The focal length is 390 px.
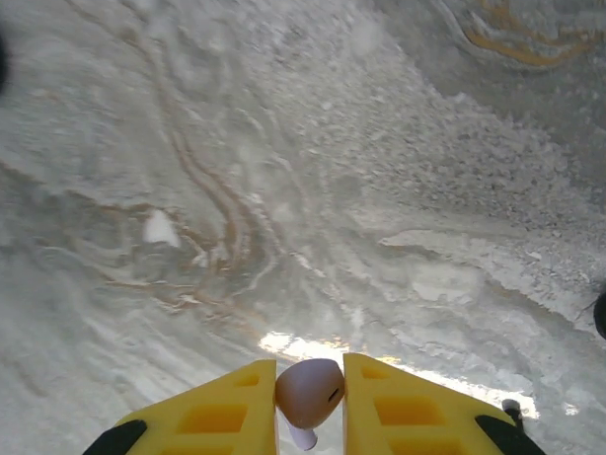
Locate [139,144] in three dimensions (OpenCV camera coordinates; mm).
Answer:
(-79, -40, 187)

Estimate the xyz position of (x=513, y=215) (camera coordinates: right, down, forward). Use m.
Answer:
(0.070, -0.004, 0.127)

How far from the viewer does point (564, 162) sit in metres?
0.119

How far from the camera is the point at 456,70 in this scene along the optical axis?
127 mm

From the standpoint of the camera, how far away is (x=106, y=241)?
0.681 feet

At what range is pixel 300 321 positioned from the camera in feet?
0.548

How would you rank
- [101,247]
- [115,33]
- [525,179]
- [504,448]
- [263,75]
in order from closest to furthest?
[504,448], [525,179], [263,75], [115,33], [101,247]

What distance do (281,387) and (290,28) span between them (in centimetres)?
12.8

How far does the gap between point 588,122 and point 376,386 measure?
104 millimetres

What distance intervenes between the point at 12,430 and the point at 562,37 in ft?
1.283

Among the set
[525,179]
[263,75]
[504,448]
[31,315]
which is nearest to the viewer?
[504,448]

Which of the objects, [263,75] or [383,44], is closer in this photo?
[383,44]

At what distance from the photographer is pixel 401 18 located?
0.132m

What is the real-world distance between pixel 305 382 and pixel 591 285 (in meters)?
0.101

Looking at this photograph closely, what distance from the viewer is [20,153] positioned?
225 mm

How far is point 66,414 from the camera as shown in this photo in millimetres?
249

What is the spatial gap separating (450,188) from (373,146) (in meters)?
0.031

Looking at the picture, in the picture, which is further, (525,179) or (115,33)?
(115,33)

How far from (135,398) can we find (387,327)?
0.157m

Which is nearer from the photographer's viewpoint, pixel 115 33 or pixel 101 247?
pixel 115 33

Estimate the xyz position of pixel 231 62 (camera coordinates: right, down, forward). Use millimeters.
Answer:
(-30, -68, 160)

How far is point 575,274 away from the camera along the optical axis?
12.3 centimetres

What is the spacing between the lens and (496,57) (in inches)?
4.81
